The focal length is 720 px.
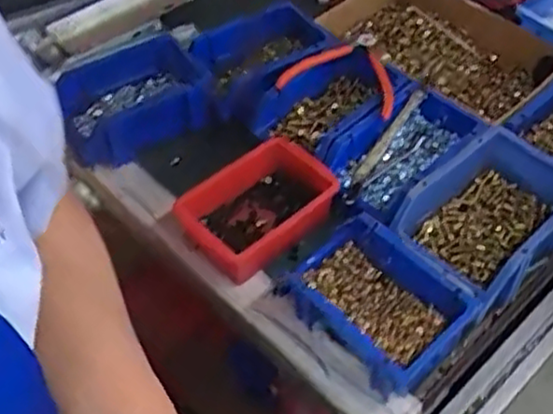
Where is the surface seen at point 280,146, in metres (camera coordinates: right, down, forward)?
(0.004, -0.063, 0.756)

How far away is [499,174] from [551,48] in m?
0.20

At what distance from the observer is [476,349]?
2.180 ft

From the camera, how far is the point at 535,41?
845 mm

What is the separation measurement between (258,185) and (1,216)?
1.630 ft

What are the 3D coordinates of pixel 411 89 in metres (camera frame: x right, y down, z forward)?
(0.150, -0.130, 0.793)

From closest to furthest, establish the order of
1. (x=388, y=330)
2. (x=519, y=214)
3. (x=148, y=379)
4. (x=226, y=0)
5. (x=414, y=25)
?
(x=148, y=379) < (x=388, y=330) < (x=519, y=214) < (x=414, y=25) < (x=226, y=0)

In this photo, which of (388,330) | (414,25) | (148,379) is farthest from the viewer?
(414,25)

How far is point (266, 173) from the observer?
764mm

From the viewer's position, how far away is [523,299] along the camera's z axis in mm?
701

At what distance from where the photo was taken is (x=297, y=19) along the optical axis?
88.3 centimetres

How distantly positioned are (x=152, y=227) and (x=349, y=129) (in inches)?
8.98

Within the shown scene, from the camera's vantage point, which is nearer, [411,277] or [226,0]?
[411,277]

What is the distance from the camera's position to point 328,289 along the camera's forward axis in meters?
0.65

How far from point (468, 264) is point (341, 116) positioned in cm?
22.8

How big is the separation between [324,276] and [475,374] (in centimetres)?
16.9

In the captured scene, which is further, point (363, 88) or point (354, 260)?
point (363, 88)

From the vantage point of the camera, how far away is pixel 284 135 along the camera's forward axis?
77.7 centimetres

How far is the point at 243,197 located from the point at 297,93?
0.14 meters

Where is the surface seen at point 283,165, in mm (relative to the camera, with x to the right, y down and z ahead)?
(7, -44, 754)

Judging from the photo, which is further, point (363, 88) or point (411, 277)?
point (363, 88)

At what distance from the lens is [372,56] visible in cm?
80.3

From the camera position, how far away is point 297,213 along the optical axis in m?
0.73
